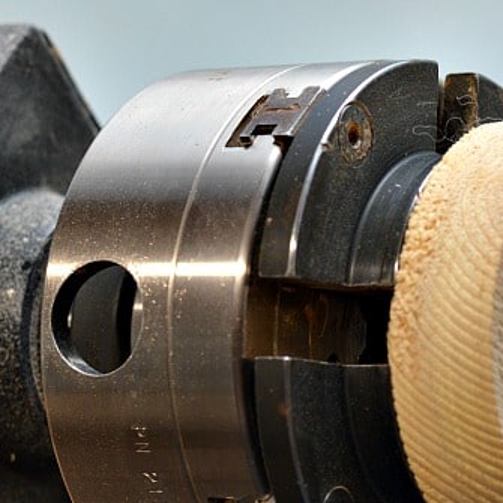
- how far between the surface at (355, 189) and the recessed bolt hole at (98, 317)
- 0.056 meters
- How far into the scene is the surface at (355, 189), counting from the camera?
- 0.381 meters
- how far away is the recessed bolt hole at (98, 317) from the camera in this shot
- 0.396 meters
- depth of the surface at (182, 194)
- 0.380 meters
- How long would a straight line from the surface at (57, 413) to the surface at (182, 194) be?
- 0.047 meters
